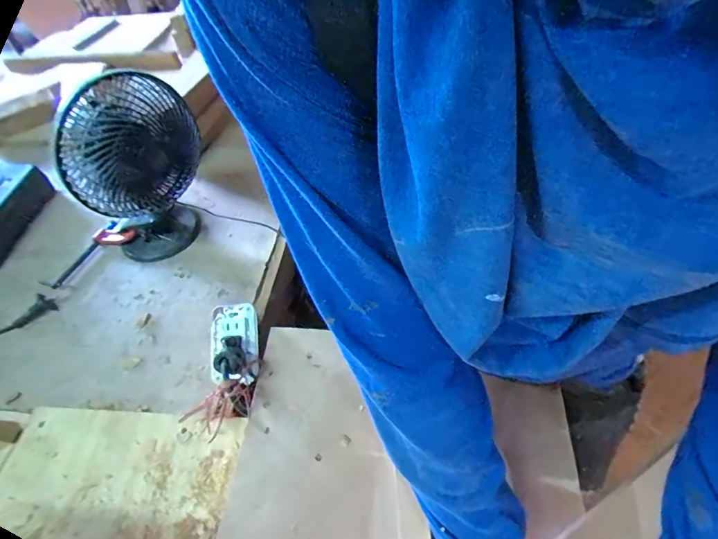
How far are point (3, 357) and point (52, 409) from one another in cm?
16.6

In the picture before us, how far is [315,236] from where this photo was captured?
25.1cm

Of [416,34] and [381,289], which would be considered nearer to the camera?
[416,34]

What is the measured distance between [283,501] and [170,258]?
0.460 meters

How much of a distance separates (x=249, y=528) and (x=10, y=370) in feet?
1.510

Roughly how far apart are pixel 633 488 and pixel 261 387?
447 mm

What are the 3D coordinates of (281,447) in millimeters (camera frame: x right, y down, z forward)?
(-96, 220, 495)

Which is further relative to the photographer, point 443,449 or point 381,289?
point 443,449

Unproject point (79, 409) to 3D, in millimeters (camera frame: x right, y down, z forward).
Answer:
(-384, 193, 550)

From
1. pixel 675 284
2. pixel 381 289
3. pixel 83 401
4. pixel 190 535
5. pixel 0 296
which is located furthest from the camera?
pixel 0 296

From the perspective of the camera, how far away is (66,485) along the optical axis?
0.492 m

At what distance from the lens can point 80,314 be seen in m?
0.661

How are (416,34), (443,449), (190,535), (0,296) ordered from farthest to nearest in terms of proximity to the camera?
(0,296) > (190,535) > (443,449) > (416,34)

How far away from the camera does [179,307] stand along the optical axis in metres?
0.663

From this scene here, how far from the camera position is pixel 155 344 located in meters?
0.623

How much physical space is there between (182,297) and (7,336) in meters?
0.271

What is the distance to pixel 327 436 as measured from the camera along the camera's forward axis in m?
0.501

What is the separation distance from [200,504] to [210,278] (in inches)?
13.69

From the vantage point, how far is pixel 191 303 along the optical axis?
0.668 metres

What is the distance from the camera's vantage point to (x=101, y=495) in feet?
1.582

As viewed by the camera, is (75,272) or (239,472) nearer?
(239,472)

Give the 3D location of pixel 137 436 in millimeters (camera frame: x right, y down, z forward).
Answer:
(-287, 216, 519)

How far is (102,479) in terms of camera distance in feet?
1.613
